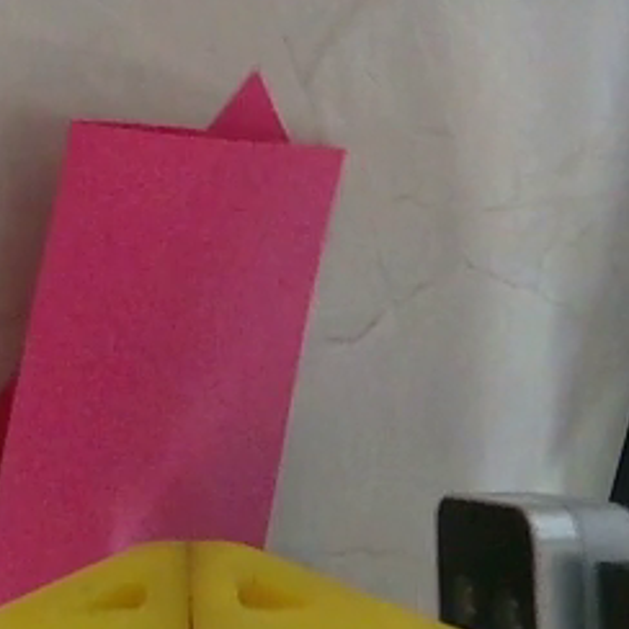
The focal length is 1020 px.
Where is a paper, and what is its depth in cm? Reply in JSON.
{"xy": [135, 429], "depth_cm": 14.0}
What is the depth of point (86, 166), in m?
0.13
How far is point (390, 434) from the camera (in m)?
0.27
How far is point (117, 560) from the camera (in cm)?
8.5
